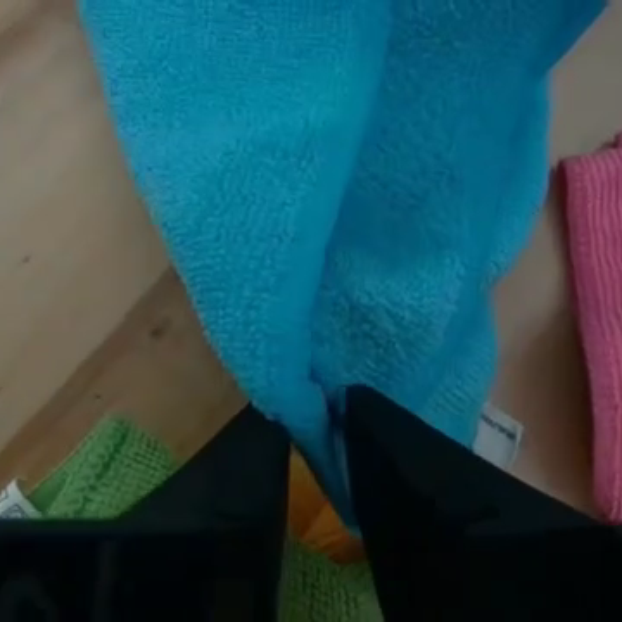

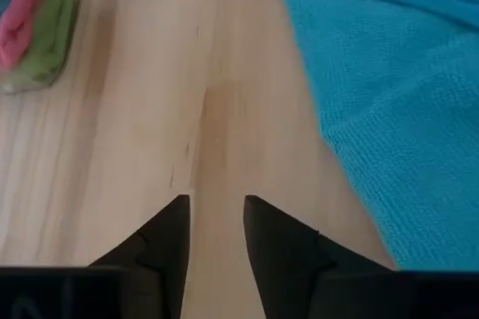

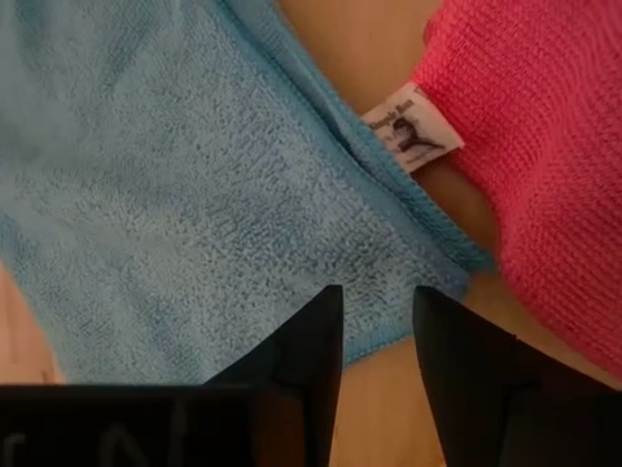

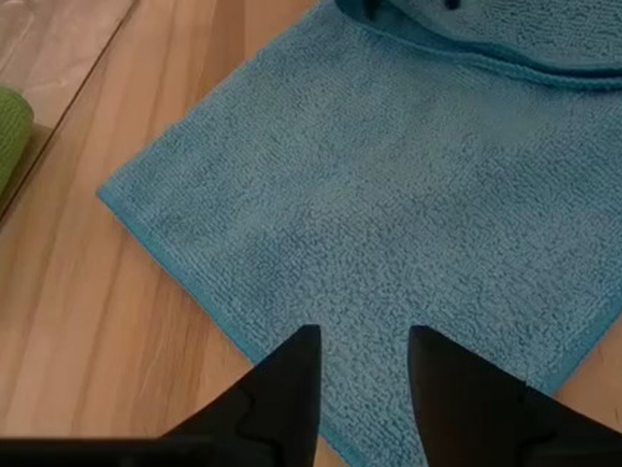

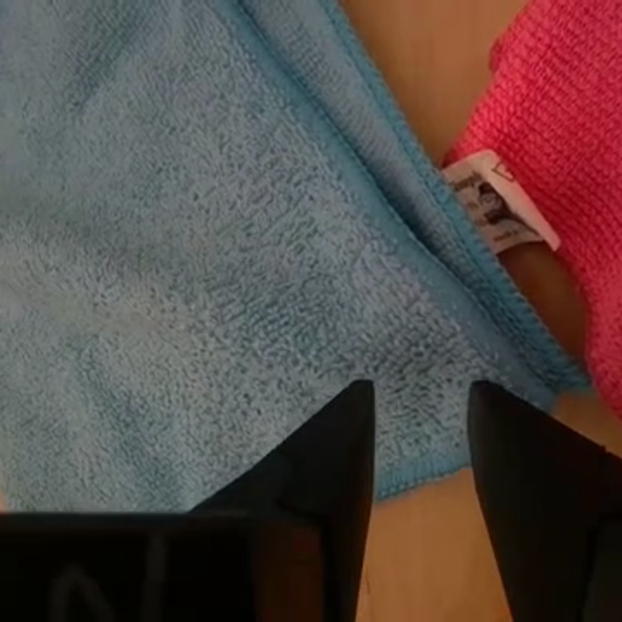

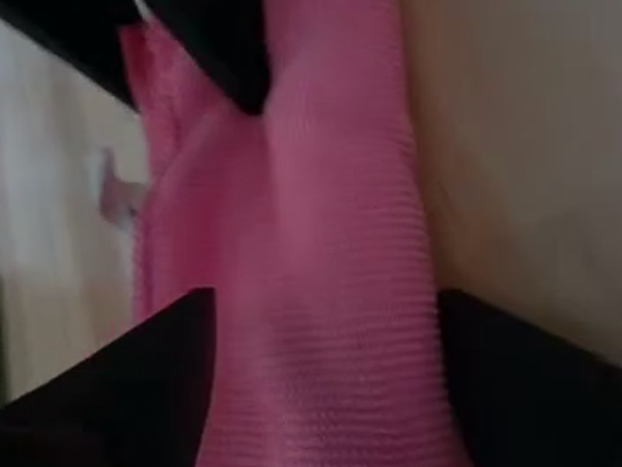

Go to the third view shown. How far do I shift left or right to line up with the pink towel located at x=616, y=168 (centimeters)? right: 4.4
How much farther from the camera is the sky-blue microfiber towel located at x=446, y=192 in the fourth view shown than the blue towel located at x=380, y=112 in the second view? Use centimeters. 5.2
